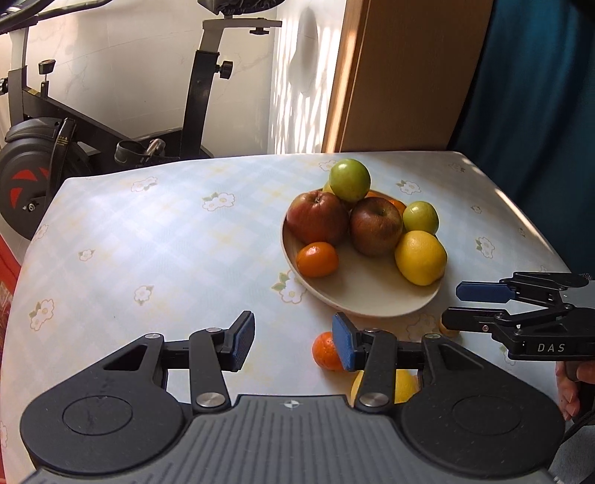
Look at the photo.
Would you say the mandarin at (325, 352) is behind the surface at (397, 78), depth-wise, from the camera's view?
no
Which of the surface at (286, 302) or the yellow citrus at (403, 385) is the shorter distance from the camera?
the yellow citrus at (403, 385)
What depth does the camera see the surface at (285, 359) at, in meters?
Close to 0.24 m.
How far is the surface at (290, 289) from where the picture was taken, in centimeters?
Close to 28 cm.
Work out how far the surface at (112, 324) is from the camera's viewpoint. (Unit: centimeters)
Looks like 23 cm.
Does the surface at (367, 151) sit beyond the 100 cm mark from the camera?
no
